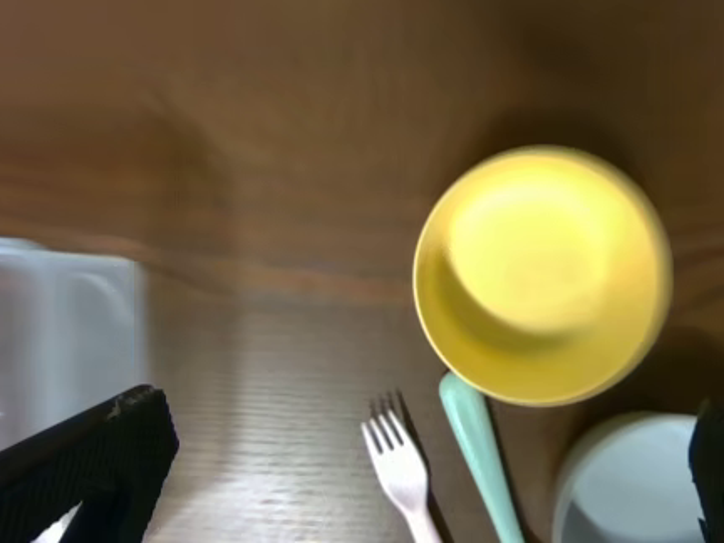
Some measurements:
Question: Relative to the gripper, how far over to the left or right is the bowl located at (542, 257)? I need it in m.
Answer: Something like 0.063 meters right.

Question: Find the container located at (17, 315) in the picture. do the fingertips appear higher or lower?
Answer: In the picture, the fingertips appear lower than the container located at (17, 315).

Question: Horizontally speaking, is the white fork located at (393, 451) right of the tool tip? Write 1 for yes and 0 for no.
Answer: 0

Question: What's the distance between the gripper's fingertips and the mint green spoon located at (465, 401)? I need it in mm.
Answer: Something like 203 millimeters.

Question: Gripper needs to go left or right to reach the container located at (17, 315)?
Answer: Looks like left.

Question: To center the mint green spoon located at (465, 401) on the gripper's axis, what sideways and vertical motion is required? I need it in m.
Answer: Shift 0.021 meters right and 0.128 meters down.

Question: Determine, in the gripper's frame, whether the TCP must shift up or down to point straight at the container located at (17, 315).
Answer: In the gripper's own frame, pointing straight at the container located at (17, 315) requires the gripper to move down.

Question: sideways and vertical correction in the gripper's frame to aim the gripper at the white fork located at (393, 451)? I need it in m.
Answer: The gripper should go 0.018 meters left and 0.154 meters down.

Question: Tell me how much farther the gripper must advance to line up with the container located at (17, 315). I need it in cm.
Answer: About 17.3 centimeters, forward only.

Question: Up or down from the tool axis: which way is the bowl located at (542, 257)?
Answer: For pointing at the bowl located at (542, 257), the required vertical shift in the end effector's frame is down.

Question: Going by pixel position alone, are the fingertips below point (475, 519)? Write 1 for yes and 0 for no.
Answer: 0.

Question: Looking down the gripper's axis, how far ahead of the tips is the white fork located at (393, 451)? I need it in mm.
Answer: Approx. 146 millimeters.

